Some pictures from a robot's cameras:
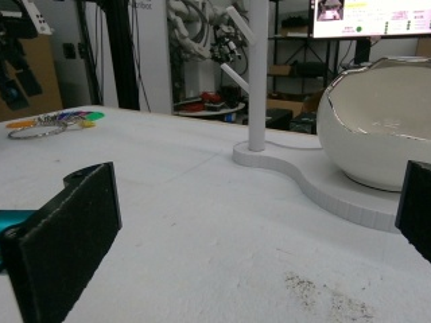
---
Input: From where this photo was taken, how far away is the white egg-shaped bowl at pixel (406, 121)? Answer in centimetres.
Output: 28.6
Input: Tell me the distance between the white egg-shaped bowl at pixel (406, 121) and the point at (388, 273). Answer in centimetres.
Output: 17.6
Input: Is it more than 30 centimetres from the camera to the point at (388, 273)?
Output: Nope.
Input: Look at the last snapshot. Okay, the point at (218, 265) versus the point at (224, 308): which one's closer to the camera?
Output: point at (224, 308)
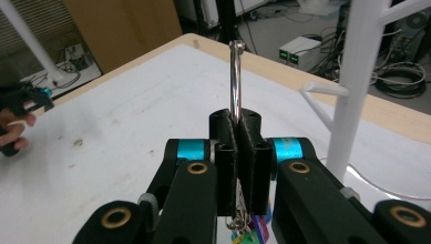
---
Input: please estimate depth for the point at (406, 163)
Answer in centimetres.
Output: 27.6
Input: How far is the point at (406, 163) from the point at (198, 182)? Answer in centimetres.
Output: 30.6
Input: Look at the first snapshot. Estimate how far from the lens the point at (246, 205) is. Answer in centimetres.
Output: 26.0
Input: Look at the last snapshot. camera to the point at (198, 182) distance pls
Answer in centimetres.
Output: 6.5
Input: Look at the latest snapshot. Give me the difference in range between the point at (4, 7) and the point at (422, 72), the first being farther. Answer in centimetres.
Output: 36.1
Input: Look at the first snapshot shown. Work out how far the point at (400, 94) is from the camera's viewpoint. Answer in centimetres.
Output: 28.3
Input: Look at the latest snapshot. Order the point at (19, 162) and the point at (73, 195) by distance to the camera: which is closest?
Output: point at (73, 195)
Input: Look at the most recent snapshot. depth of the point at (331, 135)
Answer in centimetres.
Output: 22.2
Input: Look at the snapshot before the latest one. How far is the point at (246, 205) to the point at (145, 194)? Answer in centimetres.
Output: 9.9
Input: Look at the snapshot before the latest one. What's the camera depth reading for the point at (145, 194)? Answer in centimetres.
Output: 28.7
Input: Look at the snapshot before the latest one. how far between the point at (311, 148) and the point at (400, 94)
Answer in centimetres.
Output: 11.0
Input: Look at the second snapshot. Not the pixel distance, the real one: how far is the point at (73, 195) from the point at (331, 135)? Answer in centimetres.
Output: 34.1
